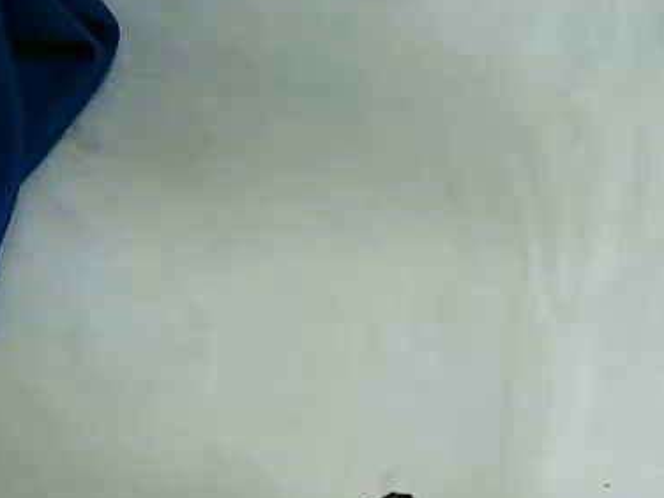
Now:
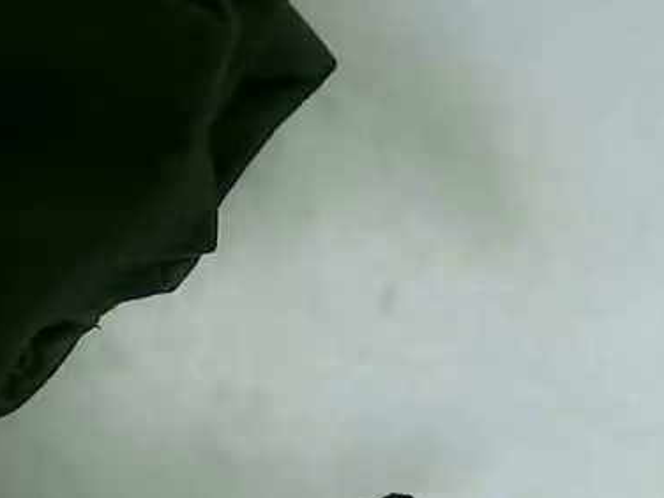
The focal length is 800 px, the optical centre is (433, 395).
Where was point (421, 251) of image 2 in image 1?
out of view
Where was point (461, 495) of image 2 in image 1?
[309, 190]
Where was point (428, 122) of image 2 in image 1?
out of view
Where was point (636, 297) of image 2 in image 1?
out of view
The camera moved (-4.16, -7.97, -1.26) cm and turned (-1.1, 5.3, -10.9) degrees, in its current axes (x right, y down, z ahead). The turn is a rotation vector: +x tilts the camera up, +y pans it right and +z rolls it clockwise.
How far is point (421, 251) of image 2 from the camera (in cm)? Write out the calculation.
Match in image 1: out of view, so can't triangulate
Depth by eye ≈ 16.6 cm
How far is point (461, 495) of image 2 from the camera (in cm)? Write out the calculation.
Match in image 1: (309, 190)
Lens distortion: small
Corrected for the turn = (309, 190) rotated by (1.1, -5.3, 10.9) degrees = (275, 143)
Shift in y = 143 - 495 = -352 px
Pixels from centre = 143 - 395 = -252 px
Depth = (focal length · move down - pixels from centre · move ahead) / shift = (800 · (-7.97) - (-252) · (-1.26)) / (-352) = (-6376 - 317.52) / (-352) = -6693.52 / (-352) = 19.0 cm
